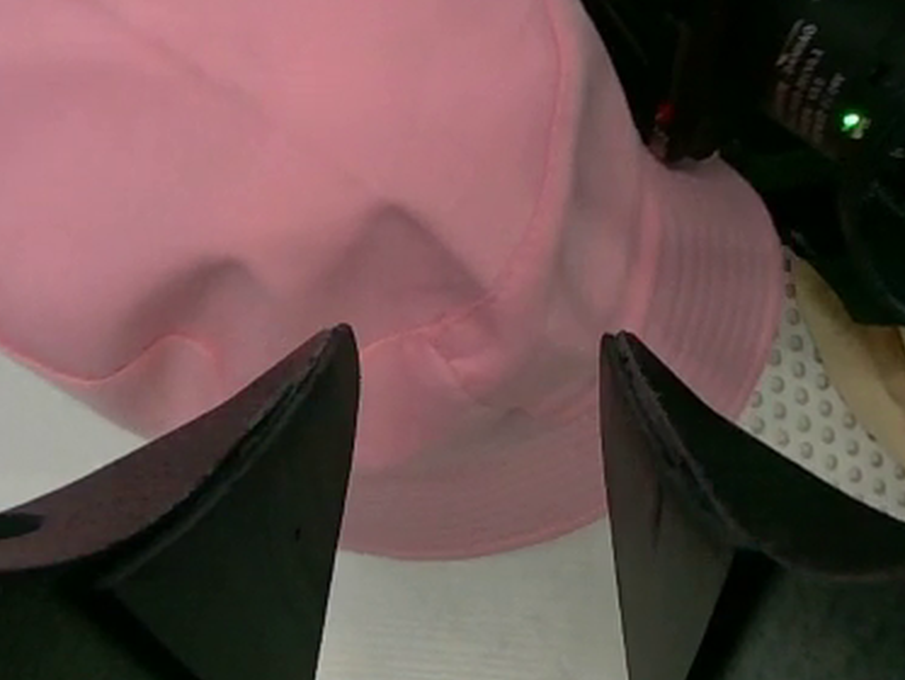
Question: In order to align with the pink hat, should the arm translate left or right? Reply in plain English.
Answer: I'd say left.

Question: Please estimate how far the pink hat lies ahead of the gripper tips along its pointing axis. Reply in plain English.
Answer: 0.061 m more.

